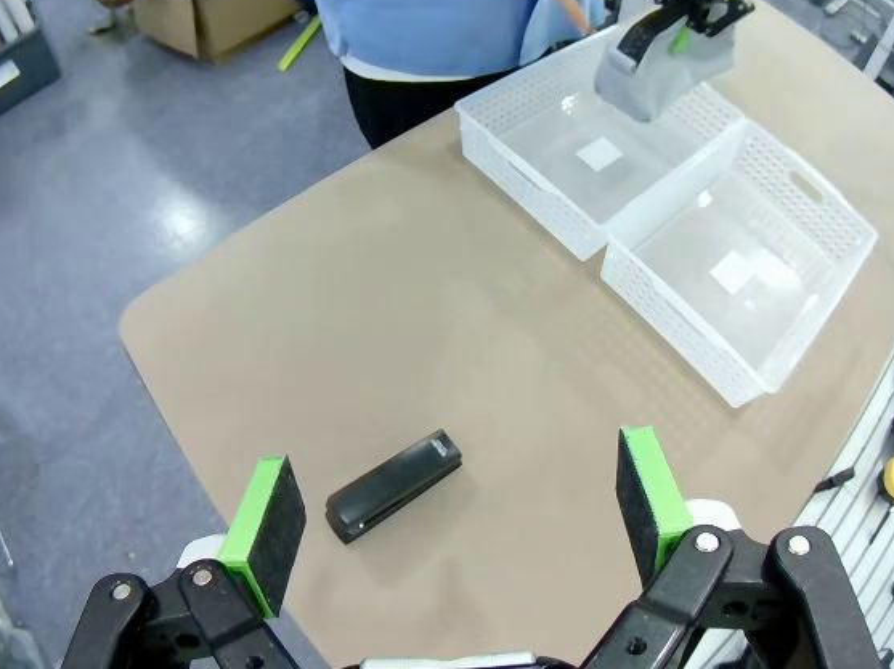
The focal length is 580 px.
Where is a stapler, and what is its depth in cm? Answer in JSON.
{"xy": [394, 488], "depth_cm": 43.2}
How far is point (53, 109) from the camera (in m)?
2.13
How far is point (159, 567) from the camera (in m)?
1.22
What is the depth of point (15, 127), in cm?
209.3
